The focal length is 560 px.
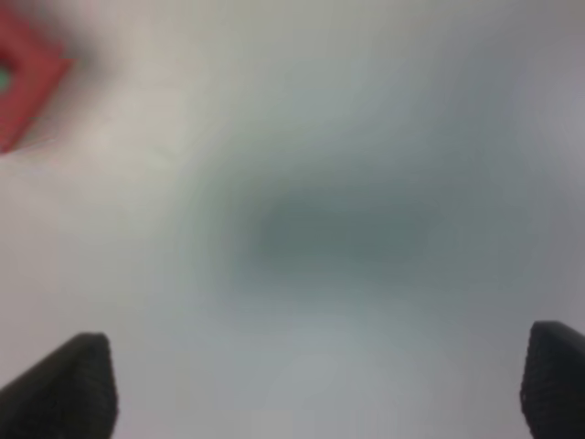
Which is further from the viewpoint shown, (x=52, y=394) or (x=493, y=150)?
(x=493, y=150)

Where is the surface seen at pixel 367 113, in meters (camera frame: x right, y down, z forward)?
(0.026, -0.038, 0.199)

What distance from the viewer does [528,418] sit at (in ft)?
0.386

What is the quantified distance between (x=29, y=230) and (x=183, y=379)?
80 millimetres

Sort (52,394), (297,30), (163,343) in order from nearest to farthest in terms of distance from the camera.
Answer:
1. (52,394)
2. (297,30)
3. (163,343)

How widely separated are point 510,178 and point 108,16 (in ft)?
0.502

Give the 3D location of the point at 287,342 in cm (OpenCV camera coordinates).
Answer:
(-0.3, 4.8, 22.0)

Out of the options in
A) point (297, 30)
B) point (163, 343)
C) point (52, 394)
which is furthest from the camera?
point (163, 343)

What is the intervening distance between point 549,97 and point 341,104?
0.075 meters

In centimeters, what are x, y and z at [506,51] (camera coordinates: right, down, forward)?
(7.4, -5.9, 19.6)

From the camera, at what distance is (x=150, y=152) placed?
197 mm

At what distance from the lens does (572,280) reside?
222mm

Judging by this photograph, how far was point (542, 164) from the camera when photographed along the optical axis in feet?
0.684

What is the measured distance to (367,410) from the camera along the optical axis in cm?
23.0

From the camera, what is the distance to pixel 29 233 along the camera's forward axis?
0.661 ft

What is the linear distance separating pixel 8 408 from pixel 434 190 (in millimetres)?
160

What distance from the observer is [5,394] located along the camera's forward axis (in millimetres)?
91

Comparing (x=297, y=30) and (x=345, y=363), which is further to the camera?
(x=345, y=363)

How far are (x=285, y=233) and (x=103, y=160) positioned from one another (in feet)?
0.229

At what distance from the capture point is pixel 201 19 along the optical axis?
7.34 inches

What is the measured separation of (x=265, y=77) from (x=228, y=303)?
85 millimetres

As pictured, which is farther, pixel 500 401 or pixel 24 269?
pixel 500 401

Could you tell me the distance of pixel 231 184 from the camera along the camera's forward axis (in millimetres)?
202
